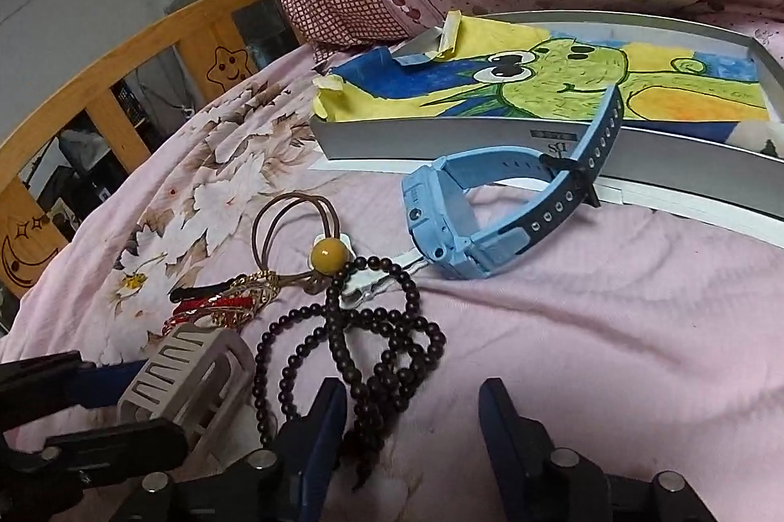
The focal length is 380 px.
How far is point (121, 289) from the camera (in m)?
0.241
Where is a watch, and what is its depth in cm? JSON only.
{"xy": [443, 227], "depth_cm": 13.7}
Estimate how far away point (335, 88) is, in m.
0.255
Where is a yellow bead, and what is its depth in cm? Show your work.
Pixel: (328, 255)
Edge pixels: (315, 269), (342, 242)
Apparent size = sqrt((342 - 315)**2 + (269 - 242)**2) = 38 px
Real size ~ 1.8 cm
Depth = focal length * real size / apparent size = 380 * 1.8 / 38 = 18.0 cm
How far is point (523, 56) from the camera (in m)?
0.295
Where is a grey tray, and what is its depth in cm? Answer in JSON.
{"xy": [690, 170], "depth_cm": 13.0}
